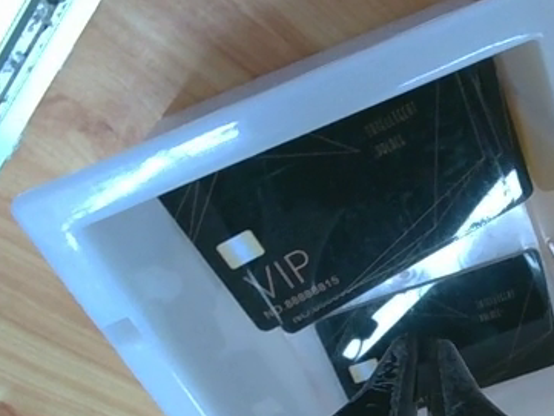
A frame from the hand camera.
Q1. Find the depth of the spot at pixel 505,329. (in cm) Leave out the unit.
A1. 23.7

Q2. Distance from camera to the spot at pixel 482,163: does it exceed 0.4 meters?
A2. No.

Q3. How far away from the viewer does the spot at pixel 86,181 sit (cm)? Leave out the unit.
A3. 14.4

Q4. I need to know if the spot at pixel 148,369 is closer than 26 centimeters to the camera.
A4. Yes.

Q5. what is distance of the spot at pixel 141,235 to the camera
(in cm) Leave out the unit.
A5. 16.9

